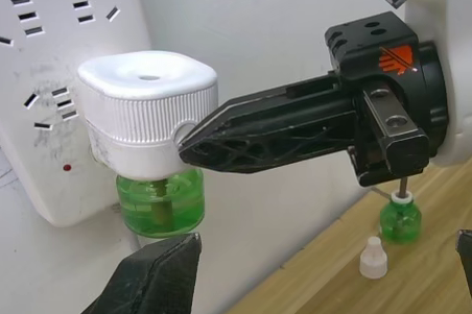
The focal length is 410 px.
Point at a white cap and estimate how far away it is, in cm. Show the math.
Location: (374, 259)
Opposite edges: (373, 236), (373, 279)
Apparent size = 279 − 236 = 43 px
Real size ≈ 4.4 cm
Depth = focal length × real size ÷ apparent size = 410 × 4.4 ÷ 43 = 42.0 cm
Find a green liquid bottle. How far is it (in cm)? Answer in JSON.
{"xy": [158, 200], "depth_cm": 20.6}
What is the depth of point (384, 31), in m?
0.16
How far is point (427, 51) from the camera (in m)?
0.15
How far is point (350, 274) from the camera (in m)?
0.43
